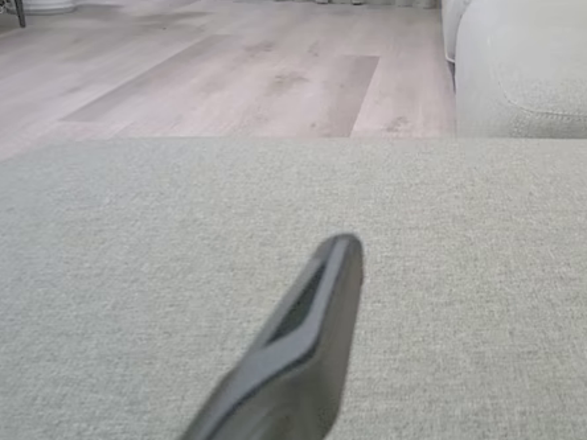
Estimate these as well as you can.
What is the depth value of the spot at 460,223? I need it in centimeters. 33.6 cm
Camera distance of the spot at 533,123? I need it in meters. 0.691 m
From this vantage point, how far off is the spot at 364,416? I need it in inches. 9.0 in
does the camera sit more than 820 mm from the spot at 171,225 nope
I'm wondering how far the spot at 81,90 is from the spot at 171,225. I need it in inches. 72.5 in
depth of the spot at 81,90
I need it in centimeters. 209.6 cm
